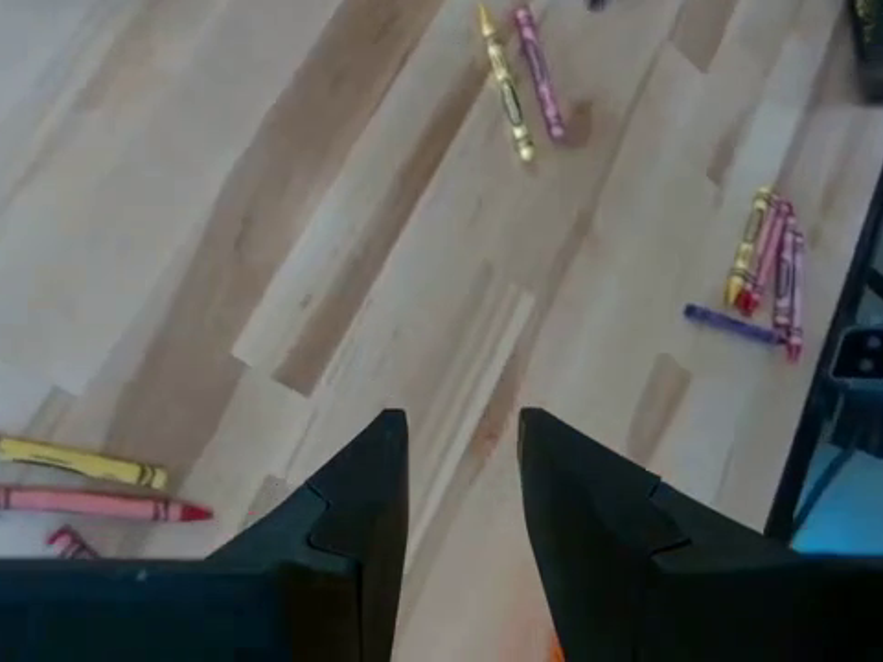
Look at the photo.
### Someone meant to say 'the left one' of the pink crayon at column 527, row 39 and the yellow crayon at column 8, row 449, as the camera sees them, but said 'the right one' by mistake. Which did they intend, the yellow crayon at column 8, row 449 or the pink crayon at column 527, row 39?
The yellow crayon.

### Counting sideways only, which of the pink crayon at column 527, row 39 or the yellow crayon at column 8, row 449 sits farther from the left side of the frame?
The pink crayon.

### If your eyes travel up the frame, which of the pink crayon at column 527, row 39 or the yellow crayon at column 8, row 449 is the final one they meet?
The pink crayon.

